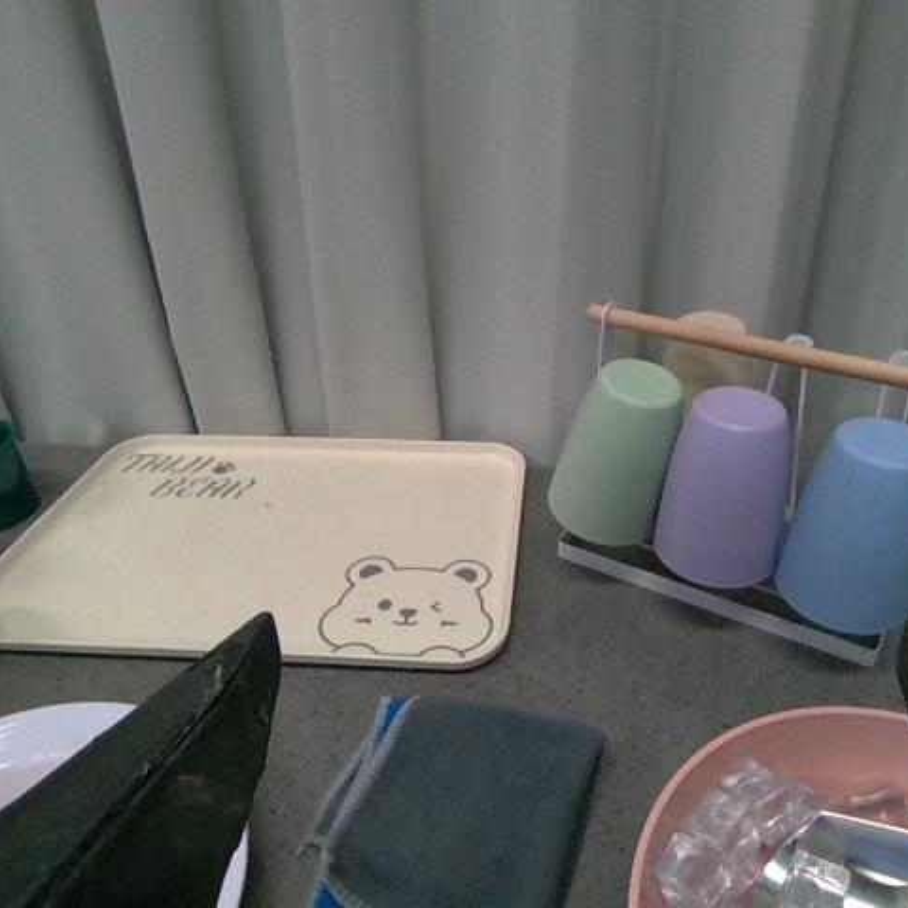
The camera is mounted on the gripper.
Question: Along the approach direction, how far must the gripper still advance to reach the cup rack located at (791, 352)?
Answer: 38.5cm.

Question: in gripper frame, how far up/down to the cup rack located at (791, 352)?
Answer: Down 11.3cm.

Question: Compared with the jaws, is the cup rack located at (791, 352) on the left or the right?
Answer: Right.

